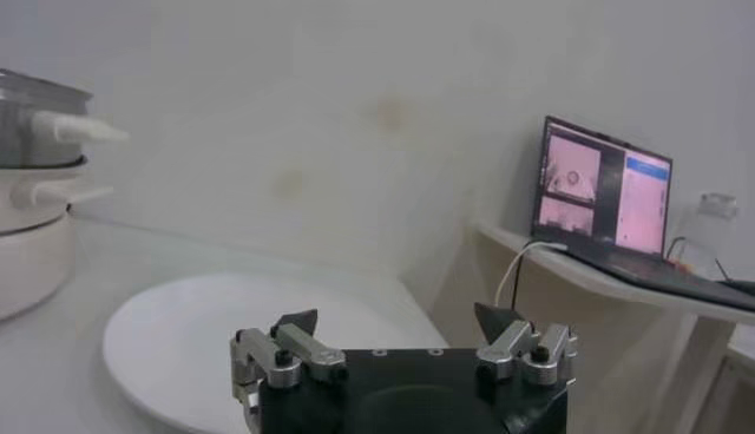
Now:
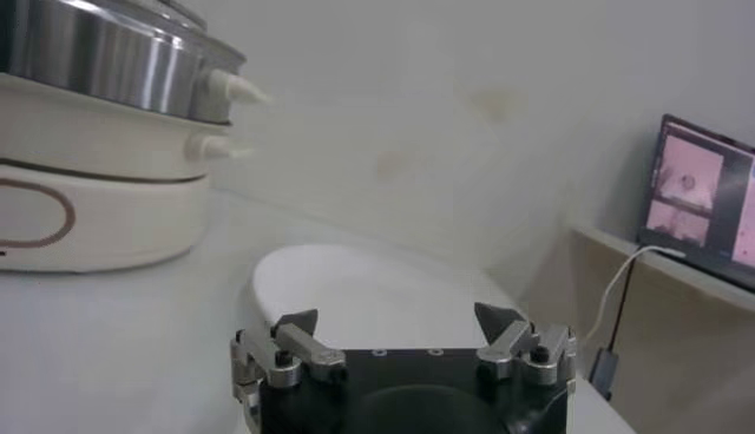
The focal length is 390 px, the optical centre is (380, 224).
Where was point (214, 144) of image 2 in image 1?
[48, 190]
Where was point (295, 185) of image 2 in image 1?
[193, 212]
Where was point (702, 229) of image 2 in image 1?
[588, 219]
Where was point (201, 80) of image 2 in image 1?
[24, 126]
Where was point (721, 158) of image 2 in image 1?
[599, 153]
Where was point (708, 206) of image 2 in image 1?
[592, 198]
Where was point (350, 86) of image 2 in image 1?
[241, 108]
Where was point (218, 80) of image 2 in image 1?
[43, 124]
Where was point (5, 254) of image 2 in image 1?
out of view
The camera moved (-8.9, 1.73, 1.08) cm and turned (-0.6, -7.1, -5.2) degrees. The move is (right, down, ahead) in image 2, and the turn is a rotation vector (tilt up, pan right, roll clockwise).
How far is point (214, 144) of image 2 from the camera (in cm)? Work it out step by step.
In image 1: (48, 190)
Lens distortion: small
Corrected for the turn = (48, 190) rotated by (0.6, 7.1, 5.2) degrees = (127, 164)
Disparity in x = 127 - 214 = -87 px
Pixels from centre = 127 - 380 = -253 px
Depth = (focal length * move right - pixels from centre * move ahead) / disparity = (390 * (-8.9) - (-253) * 1.08) / (-87) = (-3471 - (-273.24)) / (-87) = -3197.76 / (-87) = 36.8 cm
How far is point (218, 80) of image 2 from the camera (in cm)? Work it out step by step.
In image 1: (43, 124)
Lens distortion: small
Corrected for the turn = (43, 124) rotated by (0.6, 7.1, 5.2) degrees = (128, 103)
Disparity in x = 128 - 218 = -90 px
Pixels from centre = 128 - 380 = -252 px
Depth = (focal length * move right - pixels from centre * move ahead) / disparity = (390 * (-8.9) - (-252) * 1.08) / (-90) = (-3471 - (-272.16)) / (-90) = -3198.84 / (-90) = 35.5 cm
